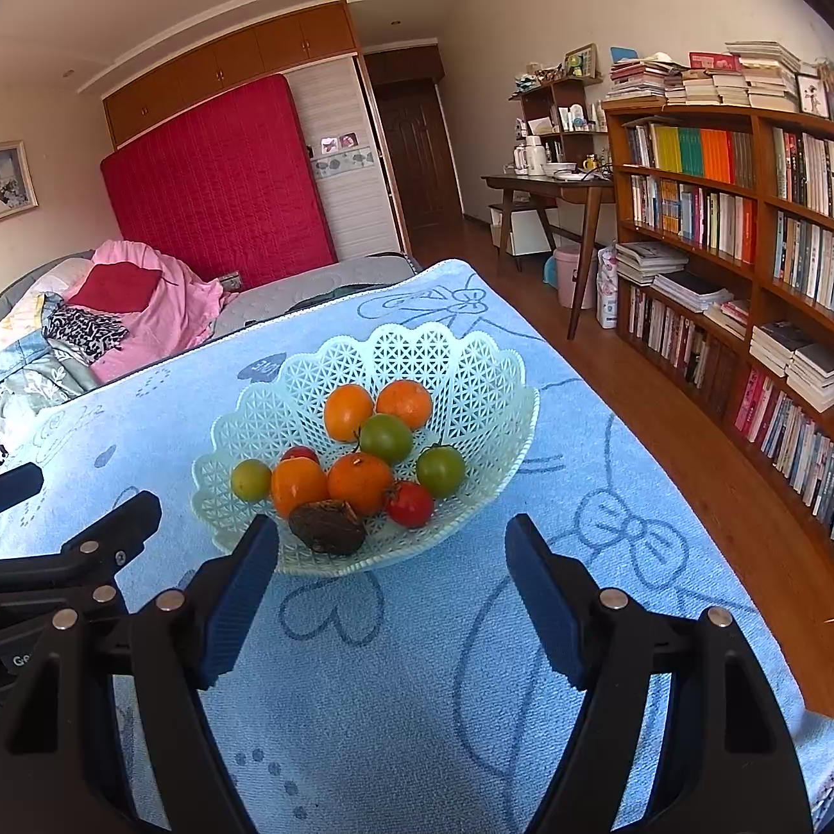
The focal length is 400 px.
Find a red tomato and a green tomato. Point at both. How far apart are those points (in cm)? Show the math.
Red tomato: at (408, 505), depth: about 20.9 cm
Green tomato: at (441, 470), depth: about 22.0 cm
Offset in the image plane: about 2.5 cm
Depth offset = 22.0 - 20.9 = 1.1 cm
Straight-line distance = sqrt(offset in the image plane^2 + depth offset^2) = sqrt(2.5^2 + 1.1^2) = 2.7 cm
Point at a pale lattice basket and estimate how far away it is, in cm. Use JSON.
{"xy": [483, 403], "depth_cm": 25.9}
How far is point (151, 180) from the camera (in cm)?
239.3
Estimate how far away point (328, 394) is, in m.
0.32
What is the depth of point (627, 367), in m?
1.45
